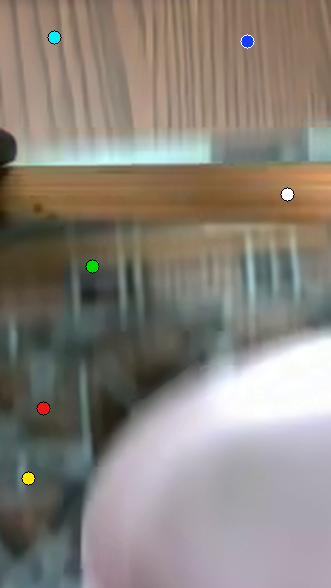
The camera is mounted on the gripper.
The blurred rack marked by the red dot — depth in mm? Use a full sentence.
The estimated depth of the blurred rack marked by the red dot from the camera is 290 millimetres.
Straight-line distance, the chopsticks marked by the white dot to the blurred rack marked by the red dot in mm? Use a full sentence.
Taking depth into account, the chopsticks marked by the white dot and the blurred rack marked by the red dot are 228 millimetres apart.
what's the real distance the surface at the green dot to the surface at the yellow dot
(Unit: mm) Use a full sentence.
The straight-line distance between the surface at the green dot and the surface at the yellow dot is 86 millimetres.
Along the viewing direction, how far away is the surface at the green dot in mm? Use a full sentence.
In this image, the depth of the surface at the green dot is roughly 291 millimetres.
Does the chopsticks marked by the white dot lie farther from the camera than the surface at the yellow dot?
No
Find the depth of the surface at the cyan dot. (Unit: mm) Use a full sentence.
The surface at the cyan dot lies at roughly 305 millimetres from the camera.
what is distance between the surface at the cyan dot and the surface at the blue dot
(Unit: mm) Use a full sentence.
The 3D distance between the surface at the cyan dot and the surface at the blue dot comes to 88 millimetres.
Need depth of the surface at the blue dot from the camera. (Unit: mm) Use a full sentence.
Looking through the camera, the surface at the blue dot is about 303 millimetres away.
